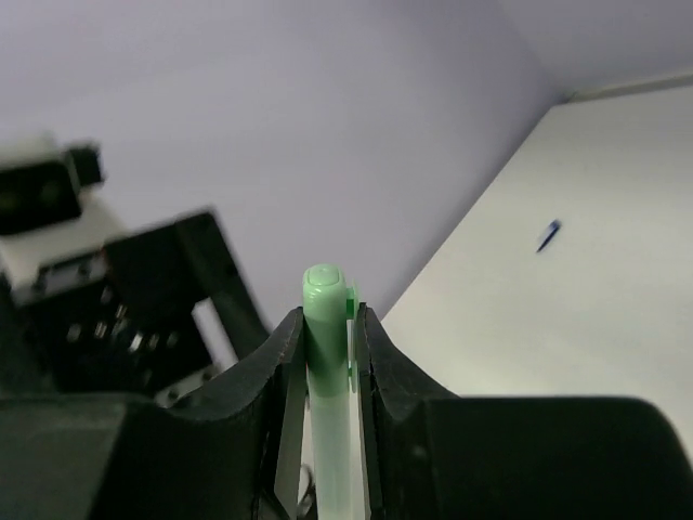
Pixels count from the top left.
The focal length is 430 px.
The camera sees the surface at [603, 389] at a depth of 15 inches.
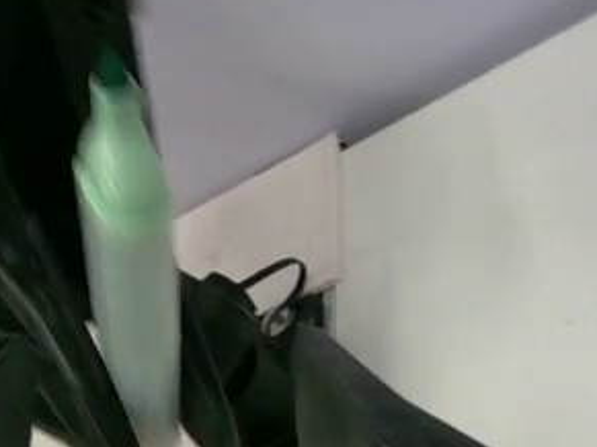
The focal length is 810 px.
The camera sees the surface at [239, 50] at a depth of 28 inches.
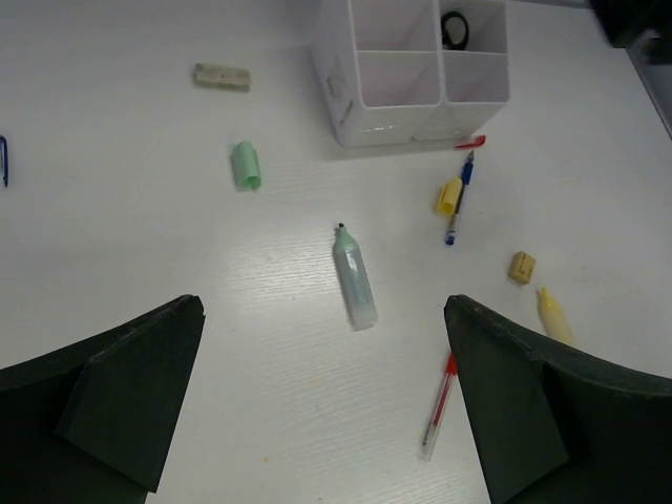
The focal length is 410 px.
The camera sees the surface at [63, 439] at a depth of 3 inches.
